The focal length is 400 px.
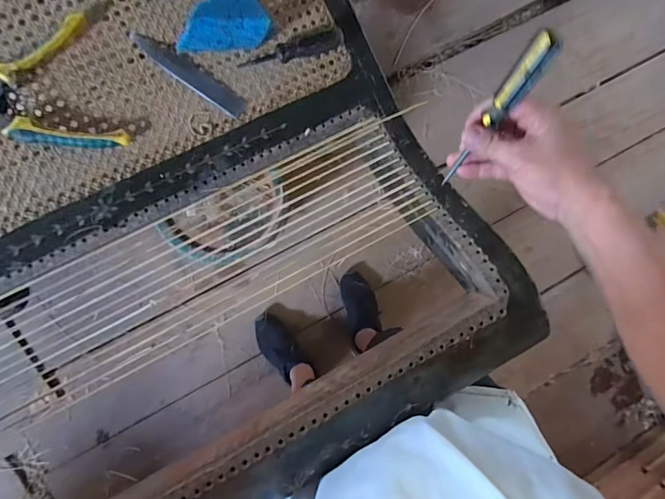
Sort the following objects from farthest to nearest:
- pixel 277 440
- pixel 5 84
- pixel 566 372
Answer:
pixel 566 372 → pixel 5 84 → pixel 277 440

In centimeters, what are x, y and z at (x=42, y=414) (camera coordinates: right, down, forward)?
(-84.7, 48.7, 121.0)

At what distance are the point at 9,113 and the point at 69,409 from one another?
1.06m

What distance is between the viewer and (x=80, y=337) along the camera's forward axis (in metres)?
1.24

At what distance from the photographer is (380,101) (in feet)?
1.73

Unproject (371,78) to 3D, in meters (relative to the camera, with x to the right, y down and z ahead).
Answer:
(0.052, -0.221, 0.524)

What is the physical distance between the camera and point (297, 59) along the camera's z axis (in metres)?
0.50

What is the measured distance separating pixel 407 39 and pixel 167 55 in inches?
39.33

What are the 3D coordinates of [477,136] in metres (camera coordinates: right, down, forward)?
(0.142, -0.109, 0.383)

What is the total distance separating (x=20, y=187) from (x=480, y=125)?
1.638 feet

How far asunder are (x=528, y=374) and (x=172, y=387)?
1.20 metres

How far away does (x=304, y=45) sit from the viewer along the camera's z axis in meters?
0.49

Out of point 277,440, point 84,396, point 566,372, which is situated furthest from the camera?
point 566,372

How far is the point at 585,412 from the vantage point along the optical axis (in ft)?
4.40

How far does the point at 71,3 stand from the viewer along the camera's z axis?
0.46 meters

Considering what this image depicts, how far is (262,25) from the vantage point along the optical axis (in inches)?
18.09

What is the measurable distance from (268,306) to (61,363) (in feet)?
2.08

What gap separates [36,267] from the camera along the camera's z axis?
47.9 centimetres

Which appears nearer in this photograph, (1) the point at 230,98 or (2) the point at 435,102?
(1) the point at 230,98

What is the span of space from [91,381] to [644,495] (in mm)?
1747

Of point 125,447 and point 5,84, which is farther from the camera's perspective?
point 125,447

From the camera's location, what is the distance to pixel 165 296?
1241mm
